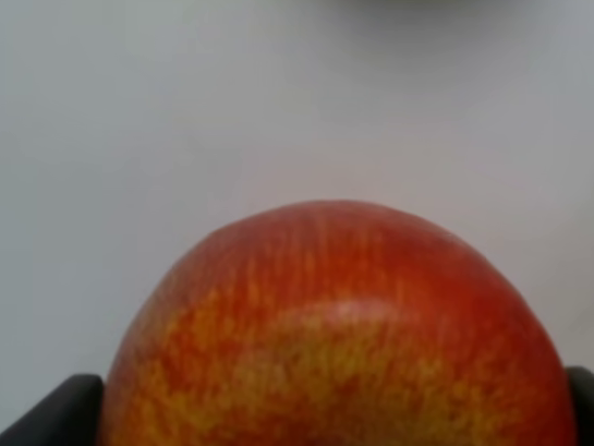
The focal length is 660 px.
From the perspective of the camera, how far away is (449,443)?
0.087 m

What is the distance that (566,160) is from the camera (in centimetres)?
14.8

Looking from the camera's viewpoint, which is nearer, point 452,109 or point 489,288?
point 489,288

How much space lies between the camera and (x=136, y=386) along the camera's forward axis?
0.090 metres

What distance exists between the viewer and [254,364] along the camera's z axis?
0.280ft

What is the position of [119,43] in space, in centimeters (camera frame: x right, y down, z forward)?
(-3.6, -3.7, 13.8)

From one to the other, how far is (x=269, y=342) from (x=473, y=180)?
3.16 inches

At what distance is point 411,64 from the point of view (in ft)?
0.464

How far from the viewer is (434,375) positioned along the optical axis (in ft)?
0.284

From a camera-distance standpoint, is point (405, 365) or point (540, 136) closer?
point (405, 365)

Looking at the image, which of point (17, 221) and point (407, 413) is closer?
point (407, 413)

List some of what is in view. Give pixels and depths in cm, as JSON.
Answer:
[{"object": "apple", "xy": [339, 349], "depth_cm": 8.6}]

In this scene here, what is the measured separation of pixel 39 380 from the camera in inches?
6.21

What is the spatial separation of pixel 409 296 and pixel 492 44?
7.5 cm

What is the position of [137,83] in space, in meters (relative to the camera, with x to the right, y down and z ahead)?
(-0.033, -0.029, 0.140)

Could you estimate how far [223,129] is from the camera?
0.144m

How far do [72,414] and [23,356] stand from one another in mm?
62

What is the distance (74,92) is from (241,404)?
0.278ft
